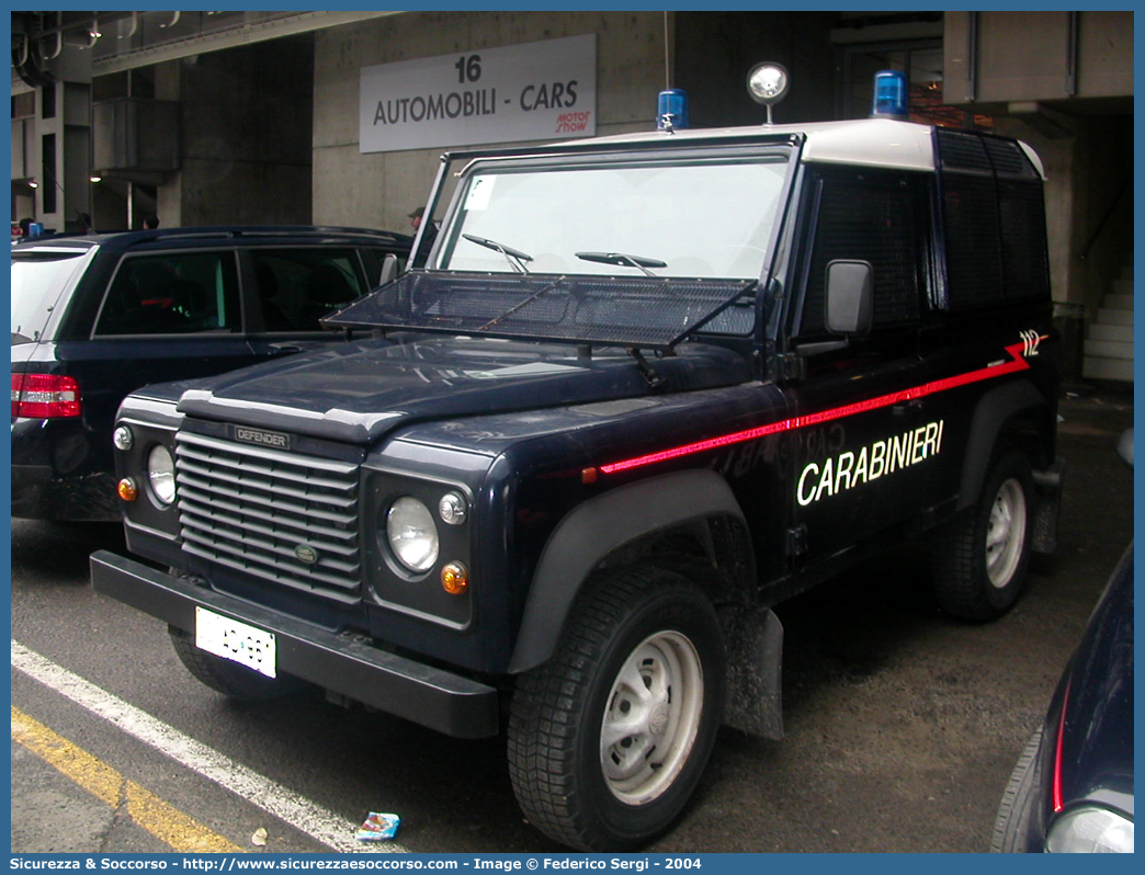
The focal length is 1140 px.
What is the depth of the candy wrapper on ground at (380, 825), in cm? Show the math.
Opposite edges: (357, 829), (399, 829)
True size ≈ 12.6 cm
Size in the image = 399 - 357 = 42 px
Distance = focal length × true size / size in the image = 1140 × 12.6 / 42 = 342.0 cm
